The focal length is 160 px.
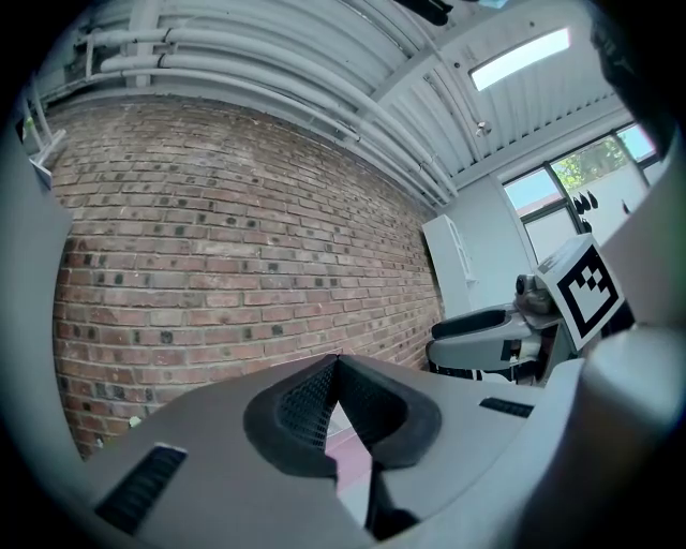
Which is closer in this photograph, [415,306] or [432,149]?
[415,306]

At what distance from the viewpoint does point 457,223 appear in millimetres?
2117

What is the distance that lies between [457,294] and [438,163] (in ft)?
6.156

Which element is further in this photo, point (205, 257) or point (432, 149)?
point (432, 149)

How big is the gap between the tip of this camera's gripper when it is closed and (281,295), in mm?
529

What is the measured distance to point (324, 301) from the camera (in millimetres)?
690

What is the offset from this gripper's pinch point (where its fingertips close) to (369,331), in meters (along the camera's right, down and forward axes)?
(0.139, 0.242, 0.690)

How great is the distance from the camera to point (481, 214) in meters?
1.834

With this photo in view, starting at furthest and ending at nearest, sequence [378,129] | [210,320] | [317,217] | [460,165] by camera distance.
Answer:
[460,165]
[378,129]
[317,217]
[210,320]

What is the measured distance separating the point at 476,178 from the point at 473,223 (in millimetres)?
734

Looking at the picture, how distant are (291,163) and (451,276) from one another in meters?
1.536

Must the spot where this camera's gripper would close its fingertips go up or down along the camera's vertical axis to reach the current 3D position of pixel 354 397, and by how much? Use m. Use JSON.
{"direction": "down", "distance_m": 0.021}

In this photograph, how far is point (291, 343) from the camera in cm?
55.5

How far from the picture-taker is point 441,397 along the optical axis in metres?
0.053

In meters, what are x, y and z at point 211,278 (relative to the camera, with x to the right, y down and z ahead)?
(-0.425, 0.012, 0.451)

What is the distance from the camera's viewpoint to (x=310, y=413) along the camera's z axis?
2.87 inches

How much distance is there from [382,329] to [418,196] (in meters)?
2.052

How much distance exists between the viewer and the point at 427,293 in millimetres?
1322

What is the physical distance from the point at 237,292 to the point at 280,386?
0.534 meters

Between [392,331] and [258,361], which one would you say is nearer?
[258,361]

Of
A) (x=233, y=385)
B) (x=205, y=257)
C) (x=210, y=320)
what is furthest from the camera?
(x=205, y=257)

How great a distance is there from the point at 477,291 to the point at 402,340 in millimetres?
1751

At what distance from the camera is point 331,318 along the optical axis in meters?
0.689

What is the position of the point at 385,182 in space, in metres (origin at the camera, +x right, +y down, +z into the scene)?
(0.446, -0.919, 1.459)

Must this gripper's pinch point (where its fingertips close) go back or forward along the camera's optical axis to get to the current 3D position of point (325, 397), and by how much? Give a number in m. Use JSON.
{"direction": "back", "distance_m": 0.023}

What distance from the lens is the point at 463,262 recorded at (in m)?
1.299

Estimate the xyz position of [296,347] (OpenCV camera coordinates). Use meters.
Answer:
(-0.165, 0.274, 0.562)
